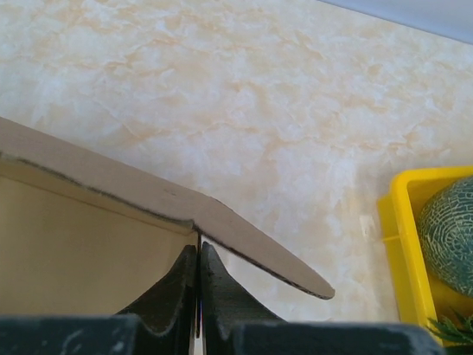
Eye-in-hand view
Which half of the frame is the worse place to drop a tool that must not touch the part of the box at x=47, y=226, right or left?
Answer: left
Reading the photo right to left like a line of Arabic text, do you come to the box at x=47, y=226 before or after the photo's centre?
Answer: after
Scanning the image from right to left, would you reach the green melon at x=451, y=220 after or before the gripper?
Answer: before
